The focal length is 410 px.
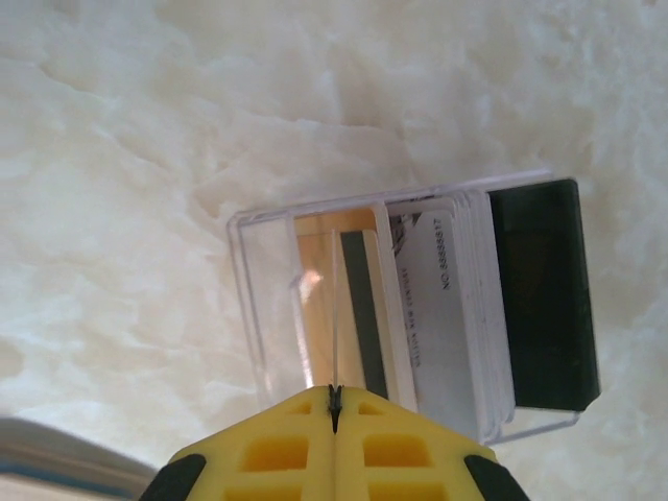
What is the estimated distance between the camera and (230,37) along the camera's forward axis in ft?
0.58

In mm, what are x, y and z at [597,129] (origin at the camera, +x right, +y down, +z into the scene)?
(157, -75, 243)

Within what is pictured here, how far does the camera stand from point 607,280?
0.820ft

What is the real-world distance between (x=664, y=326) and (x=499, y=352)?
199mm

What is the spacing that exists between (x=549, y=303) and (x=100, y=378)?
0.18 metres

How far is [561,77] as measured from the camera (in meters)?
0.23

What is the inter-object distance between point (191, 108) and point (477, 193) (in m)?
0.12

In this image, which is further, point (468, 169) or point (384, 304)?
point (468, 169)

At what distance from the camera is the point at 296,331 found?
192 mm

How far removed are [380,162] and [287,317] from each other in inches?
3.44

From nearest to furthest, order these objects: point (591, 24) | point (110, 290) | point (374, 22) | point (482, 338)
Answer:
point (482, 338), point (110, 290), point (374, 22), point (591, 24)

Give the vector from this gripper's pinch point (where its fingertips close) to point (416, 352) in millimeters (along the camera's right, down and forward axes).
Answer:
(30, 1, 60)

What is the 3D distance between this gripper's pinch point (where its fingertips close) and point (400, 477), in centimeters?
3.7

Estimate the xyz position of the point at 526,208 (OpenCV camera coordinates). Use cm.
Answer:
(7.0, -1.7, 14.9)

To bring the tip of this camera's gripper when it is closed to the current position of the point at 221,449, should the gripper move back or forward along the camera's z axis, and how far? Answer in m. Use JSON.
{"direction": "back", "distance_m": 0.028}

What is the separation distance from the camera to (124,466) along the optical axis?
0.563 feet

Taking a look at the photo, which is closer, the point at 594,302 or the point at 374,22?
the point at 374,22

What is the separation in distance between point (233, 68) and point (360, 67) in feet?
0.20

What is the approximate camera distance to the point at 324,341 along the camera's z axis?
0.559 feet

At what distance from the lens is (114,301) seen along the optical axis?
168 millimetres

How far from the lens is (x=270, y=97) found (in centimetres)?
18.4

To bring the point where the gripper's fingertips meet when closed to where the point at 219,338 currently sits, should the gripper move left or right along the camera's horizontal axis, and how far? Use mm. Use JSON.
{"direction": "left", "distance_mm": 51}

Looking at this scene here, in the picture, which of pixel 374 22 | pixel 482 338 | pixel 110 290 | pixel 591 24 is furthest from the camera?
pixel 591 24

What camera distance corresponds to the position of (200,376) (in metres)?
0.18

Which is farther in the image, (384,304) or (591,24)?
(591,24)

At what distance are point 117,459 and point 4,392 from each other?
5.1 cm

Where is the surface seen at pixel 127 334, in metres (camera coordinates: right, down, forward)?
(-0.086, 0.033, 0.170)
